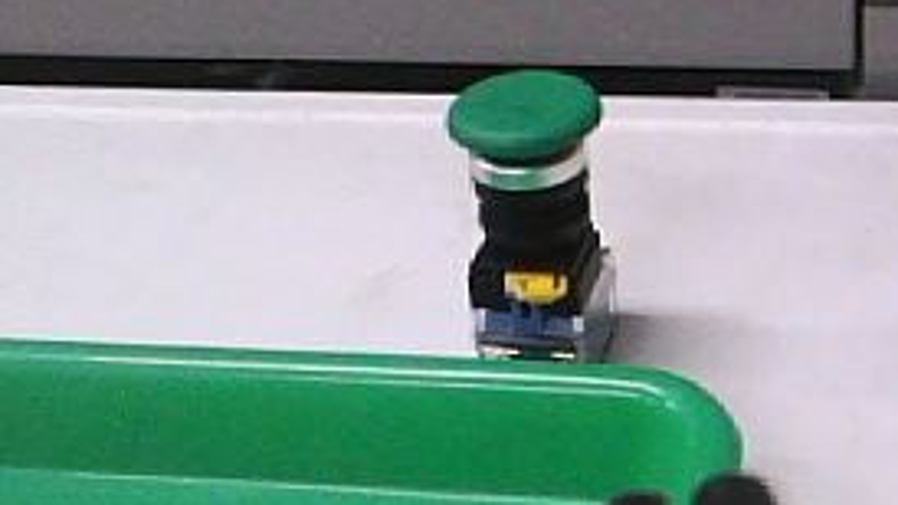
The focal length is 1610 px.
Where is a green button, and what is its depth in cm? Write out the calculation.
Position in the image: (526, 116)
Opposite edges: (450, 116), (601, 116)
Size in pixels = 601 - 450 = 151 px
Physical size ≈ 3.6 cm
Depth = focal length · physical size / size in pixels = 1610 · 3.6 / 151 = 38.4 cm
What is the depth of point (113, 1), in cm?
58.0
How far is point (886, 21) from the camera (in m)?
0.543
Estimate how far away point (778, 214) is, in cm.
48.9
